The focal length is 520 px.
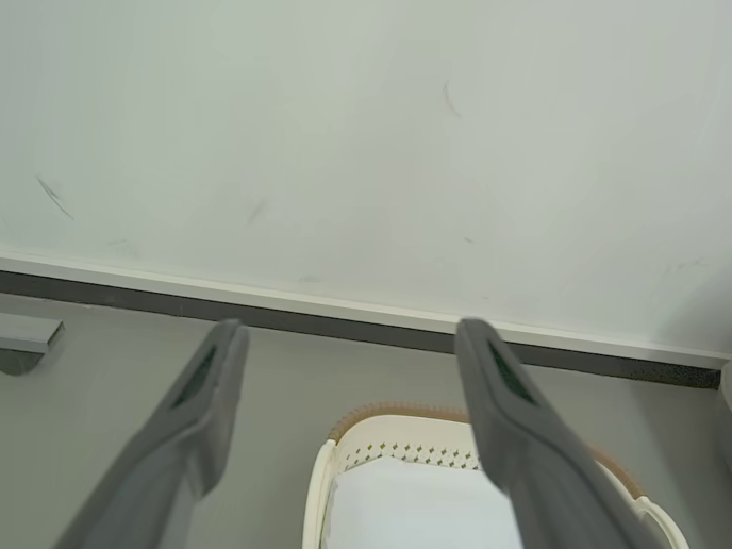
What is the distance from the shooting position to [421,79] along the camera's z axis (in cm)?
58.2

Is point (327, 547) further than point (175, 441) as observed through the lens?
Yes

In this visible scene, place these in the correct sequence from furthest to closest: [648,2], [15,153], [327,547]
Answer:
[15,153] > [648,2] > [327,547]

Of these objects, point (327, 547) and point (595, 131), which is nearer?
point (327, 547)

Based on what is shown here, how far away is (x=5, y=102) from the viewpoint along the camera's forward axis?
23.50 inches

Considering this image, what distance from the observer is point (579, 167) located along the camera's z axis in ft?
2.10

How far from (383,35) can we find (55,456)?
23.24 inches

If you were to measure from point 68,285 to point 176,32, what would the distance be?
0.41 meters

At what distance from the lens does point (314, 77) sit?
0.58 metres

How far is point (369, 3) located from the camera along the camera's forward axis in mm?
539

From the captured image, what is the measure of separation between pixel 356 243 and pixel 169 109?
0.28 meters

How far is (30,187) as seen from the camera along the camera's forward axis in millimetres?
662

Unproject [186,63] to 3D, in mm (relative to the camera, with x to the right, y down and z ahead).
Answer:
(-198, -235, 574)

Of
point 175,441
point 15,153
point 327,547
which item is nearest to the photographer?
point 175,441

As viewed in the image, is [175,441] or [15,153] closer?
[175,441]

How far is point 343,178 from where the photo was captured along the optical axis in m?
0.65

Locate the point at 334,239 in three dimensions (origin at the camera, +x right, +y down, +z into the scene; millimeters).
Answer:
(-41, -46, 702)

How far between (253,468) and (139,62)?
18.91 inches

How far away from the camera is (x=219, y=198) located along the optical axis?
2.193 feet

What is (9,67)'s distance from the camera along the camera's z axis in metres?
0.57

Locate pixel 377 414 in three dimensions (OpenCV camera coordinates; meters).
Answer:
(0.012, 0.137, 0.506)

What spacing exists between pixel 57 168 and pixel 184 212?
16.6 centimetres

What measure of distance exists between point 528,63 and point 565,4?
63 mm
